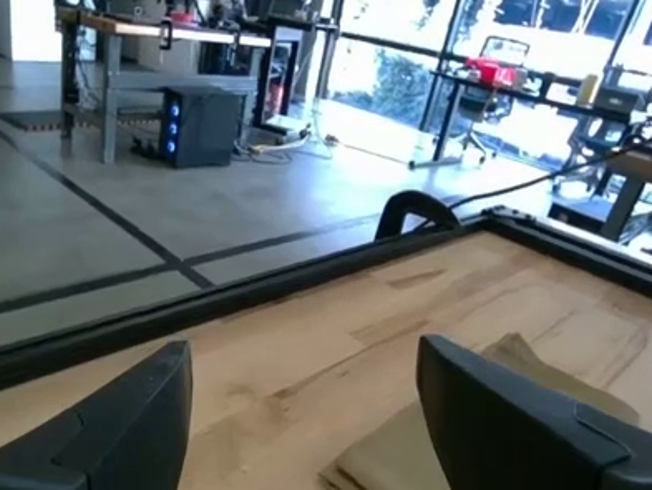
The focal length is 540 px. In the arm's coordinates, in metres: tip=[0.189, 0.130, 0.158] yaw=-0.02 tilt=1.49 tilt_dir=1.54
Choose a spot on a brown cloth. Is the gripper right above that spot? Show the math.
Brown cloth: at (385, 479)
Spot straight below the gripper: below the image
Gap right in the image ≈ 0.094 m
Gap up in the image ≈ 0.132 m
Image right, in the arm's axes = (cos(yaw), sin(yaw)) = (cos(-0.02), sin(-0.02)) = (1.000, -0.020)
Image up, in the arm's axes = (-sin(yaw), cos(yaw)) = (0.020, 1.000)
Move = gap right × image right + gap up × image up = 0.094 × (1.000, -0.020) + 0.132 × (0.020, 1.000) = (0.097, 0.130) m
Target = tip + move = (0.189, 0.130) + (0.097, 0.130) = (0.286, 0.260) m
Distance to move = √(0.097² + 0.130²) = 0.162 m
Lined up (within 0.02 m)? 0.162 ≥ 0.02, so no
